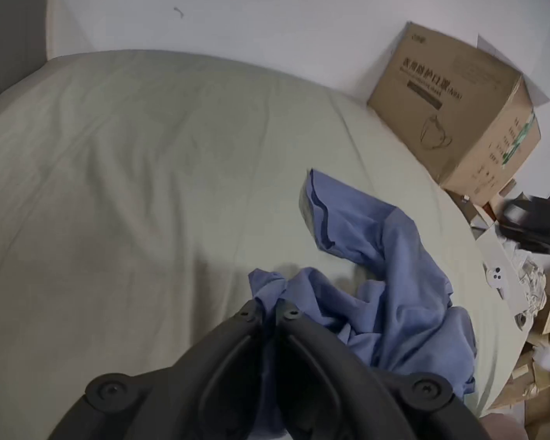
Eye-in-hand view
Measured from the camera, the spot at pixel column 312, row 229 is 27.2 centimeters away.
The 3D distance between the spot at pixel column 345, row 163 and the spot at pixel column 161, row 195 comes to 33.7 centimeters.
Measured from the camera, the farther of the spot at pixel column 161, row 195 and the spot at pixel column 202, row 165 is the spot at pixel column 202, row 165.
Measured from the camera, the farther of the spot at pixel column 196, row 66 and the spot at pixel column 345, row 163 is the spot at pixel column 196, row 66.
